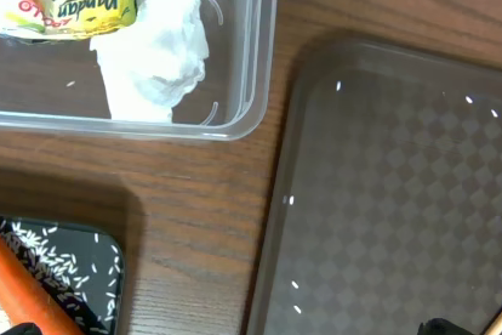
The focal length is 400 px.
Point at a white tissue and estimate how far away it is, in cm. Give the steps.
Pixel: (152, 55)
Opposite edges: (97, 52), (207, 52)
Apparent size = 207 - 97 = 110 px
True size ≈ 7.1 cm
Depth = focal length × true size / apparent size = 400 × 7.1 / 110 = 25.8 cm
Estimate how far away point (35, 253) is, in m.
0.264
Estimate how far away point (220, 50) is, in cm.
27.4
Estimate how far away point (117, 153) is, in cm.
27.1
